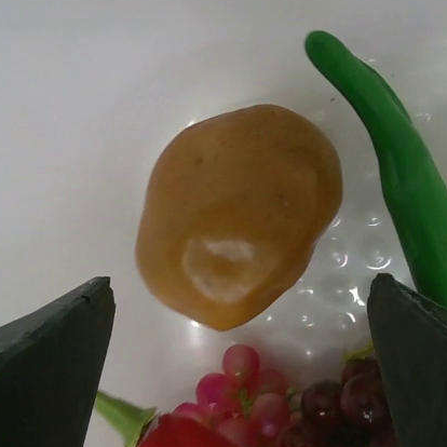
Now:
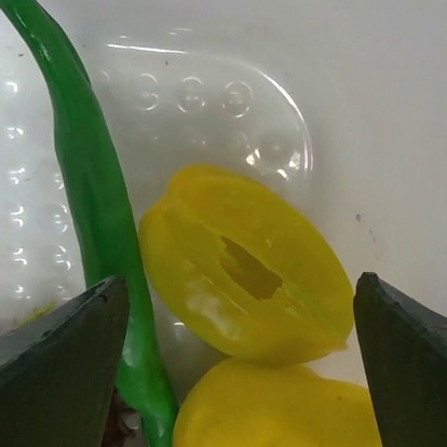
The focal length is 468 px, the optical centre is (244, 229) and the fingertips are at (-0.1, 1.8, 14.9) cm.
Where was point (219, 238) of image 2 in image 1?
out of view
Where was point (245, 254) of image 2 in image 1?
out of view
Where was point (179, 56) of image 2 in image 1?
out of view
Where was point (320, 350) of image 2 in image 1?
out of view
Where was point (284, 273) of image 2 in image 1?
out of view
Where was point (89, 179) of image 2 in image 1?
[425, 229]
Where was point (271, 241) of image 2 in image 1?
out of view
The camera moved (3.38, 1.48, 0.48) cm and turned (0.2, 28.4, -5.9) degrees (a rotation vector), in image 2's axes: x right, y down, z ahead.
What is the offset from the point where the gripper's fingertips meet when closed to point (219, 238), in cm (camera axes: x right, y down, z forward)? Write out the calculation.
In image 1: out of view, so can't triangulate
Depth by eye ≈ 15.7 cm
Right of the camera = (x − centre x) × depth / focal length = (219 − 244) × 15.7 / 468 = -0.8 cm
Down from the camera = (y − centre y) × depth / focal length = (238 − 229) × 15.7 / 468 = 0.3 cm
Offset = (right, down, depth) − fingertips = (-0.8, 0.3, 15.7) − (-0.1, 1.8, 14.9) = (-0.7, -1.5, 0.8) cm
Between the fingers? no
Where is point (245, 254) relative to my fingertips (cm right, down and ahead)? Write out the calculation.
In image 1: out of view, so can't triangulate
Depth by eye ≈ 15.9 cm
Right of the camera = (x − centre x) × depth / focal length = (245 − 244) × 15.9 / 468 = 0.0 cm
Down from the camera = (y − centre y) × depth / focal length = (254 − 229) × 15.9 / 468 = 0.8 cm
Offset = (right, down, depth) − fingertips = (0.0, 0.8, 15.9) − (-0.1, 1.8, 14.9) = (0.1, -1.0, 1.0) cm
Between the fingers? maybe
